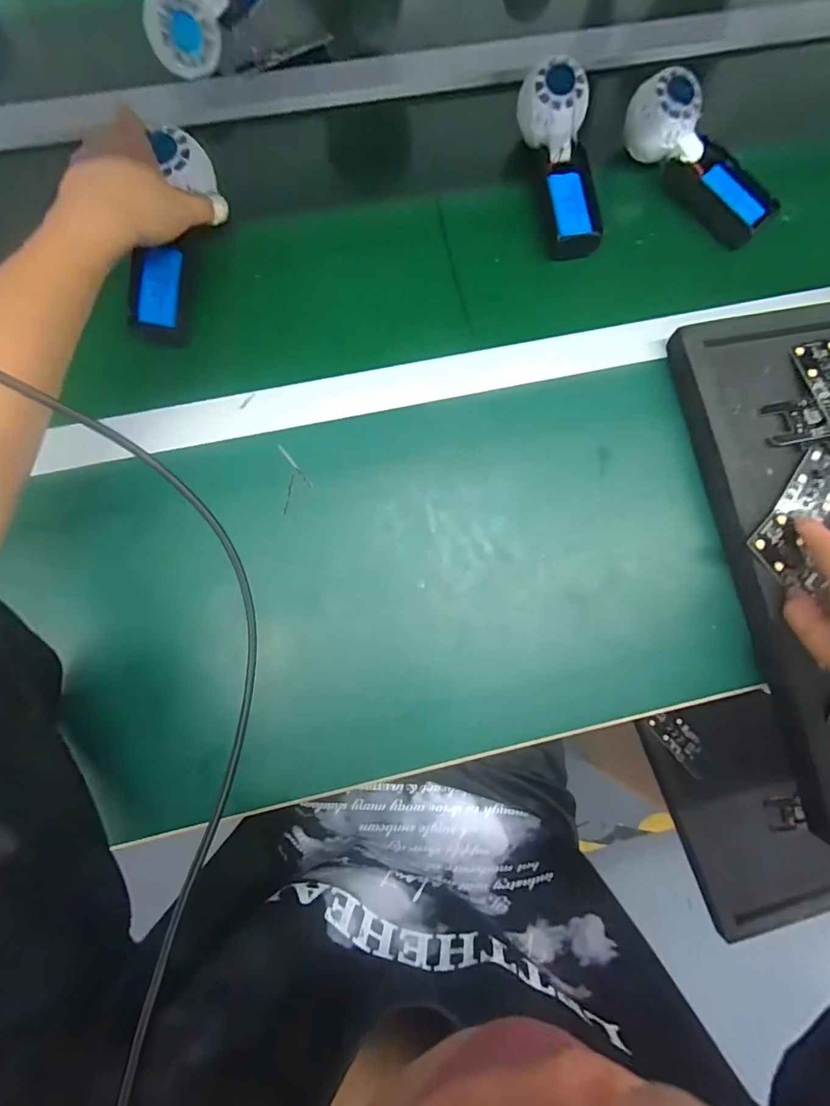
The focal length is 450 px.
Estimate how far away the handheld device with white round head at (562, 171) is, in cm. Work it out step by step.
Opposite edges: (550, 57), (569, 259)
Physical size ≈ 19.0 cm
Size in the image = √((569 - 550)² + (259 - 57)²) = 203 px
Distance from the camera = focal length · physical size / size in the image = 450 · 19.0 / 203 = 42.1 cm
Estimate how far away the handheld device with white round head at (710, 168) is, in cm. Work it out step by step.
Opposite edges: (641, 83), (745, 244)
Physical size ≈ 18.6 cm
Size in the image = √((745 - 641)² + (244 - 83)²) = 192 px
Distance from the camera = focal length · physical size / size in the image = 450 · 18.6 / 192 = 43.6 cm
